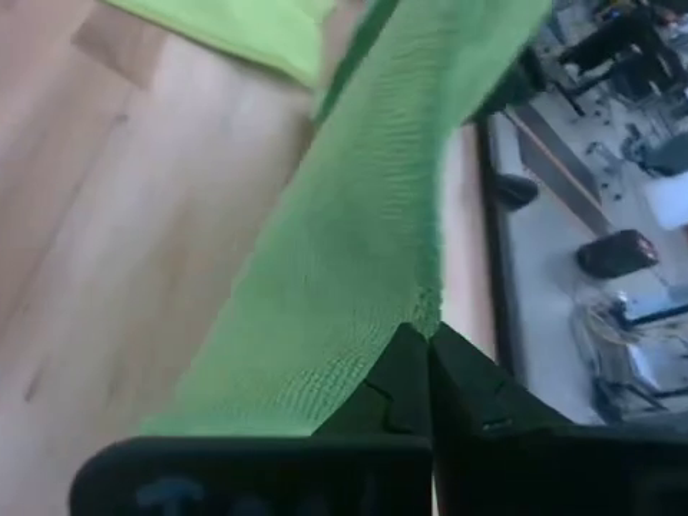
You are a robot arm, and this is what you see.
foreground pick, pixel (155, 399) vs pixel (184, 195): pixel (155, 399)
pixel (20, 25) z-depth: 9 inches
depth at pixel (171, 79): 11 inches
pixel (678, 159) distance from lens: 155 inches
